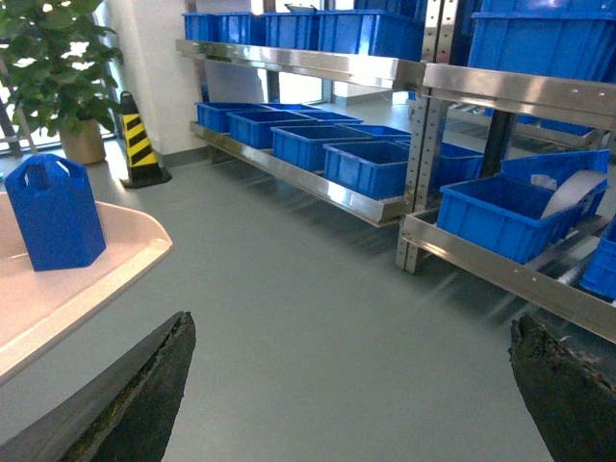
| point [424, 80] vs the tray near [59, 279] farther | point [424, 80] |
| point [344, 196] or point [543, 65] in front | point [543, 65] |
| camera-to-point [466, 220] distance (inches) | 53.0 |
| 3D dist point [466, 220] to the tray near [59, 279] (inches) | 50.5 |
| front-most of point [120, 397], point [260, 128] | point [120, 397] |
| point [56, 291] camera depth (inches) | 10.9 |
